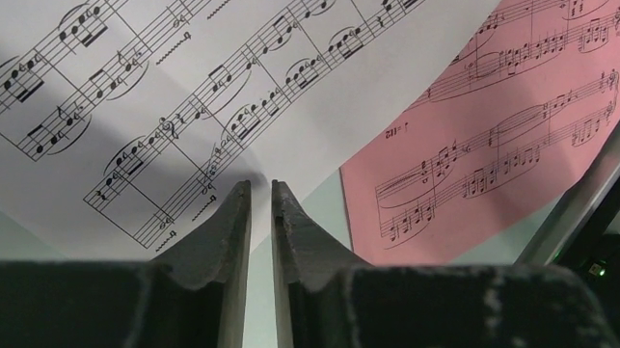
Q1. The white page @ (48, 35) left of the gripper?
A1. yes

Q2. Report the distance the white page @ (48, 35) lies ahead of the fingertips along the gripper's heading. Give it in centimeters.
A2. 1.2 cm

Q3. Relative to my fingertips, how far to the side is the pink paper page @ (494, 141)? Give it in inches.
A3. right 4.6 in

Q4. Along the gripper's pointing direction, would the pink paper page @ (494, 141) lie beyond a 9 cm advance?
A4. no

